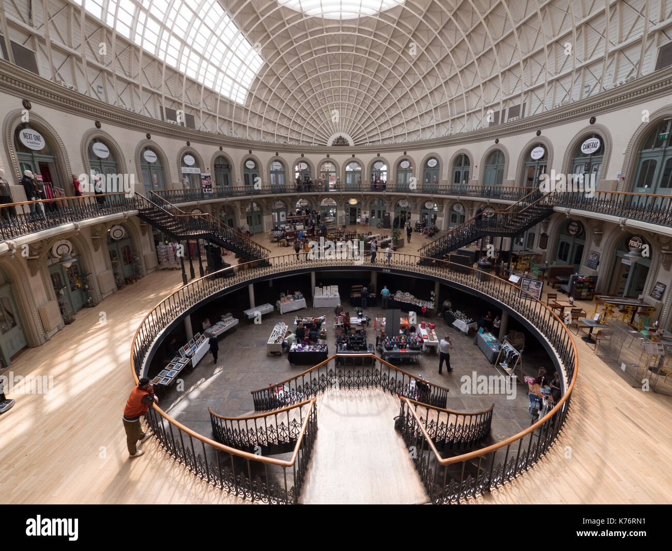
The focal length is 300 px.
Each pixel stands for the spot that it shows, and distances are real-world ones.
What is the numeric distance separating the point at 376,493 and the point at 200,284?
42.3ft

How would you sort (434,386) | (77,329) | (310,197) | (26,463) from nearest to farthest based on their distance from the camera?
(26,463), (434,386), (77,329), (310,197)

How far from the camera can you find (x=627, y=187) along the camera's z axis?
13.1 meters

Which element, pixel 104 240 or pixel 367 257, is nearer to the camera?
pixel 104 240

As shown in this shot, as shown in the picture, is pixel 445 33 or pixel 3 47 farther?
pixel 445 33

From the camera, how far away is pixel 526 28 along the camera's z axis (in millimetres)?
17359

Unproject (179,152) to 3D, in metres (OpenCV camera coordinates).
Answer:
(-10.97, -8.60, 20.80)

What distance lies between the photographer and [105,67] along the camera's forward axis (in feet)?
50.9

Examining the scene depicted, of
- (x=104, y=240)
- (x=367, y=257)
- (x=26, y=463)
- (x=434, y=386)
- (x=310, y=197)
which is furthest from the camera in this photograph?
(x=310, y=197)

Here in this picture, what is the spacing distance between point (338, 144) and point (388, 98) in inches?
321

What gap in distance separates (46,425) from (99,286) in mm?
9053

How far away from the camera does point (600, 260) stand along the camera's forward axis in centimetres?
1423

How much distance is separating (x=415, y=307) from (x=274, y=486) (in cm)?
1424

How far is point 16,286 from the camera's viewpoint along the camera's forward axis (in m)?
9.94

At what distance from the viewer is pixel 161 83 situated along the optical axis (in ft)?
64.9

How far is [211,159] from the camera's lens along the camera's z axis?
23844 millimetres

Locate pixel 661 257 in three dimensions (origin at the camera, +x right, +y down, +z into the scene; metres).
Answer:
(12.62, -0.68, 11.52)

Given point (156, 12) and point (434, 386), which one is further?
point (156, 12)

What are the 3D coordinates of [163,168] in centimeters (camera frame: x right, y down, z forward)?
(-1140, -708, 1967)

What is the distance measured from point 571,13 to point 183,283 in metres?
22.8

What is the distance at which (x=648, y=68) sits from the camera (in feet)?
40.3

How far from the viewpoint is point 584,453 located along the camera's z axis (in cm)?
578

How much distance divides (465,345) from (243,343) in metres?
11.2
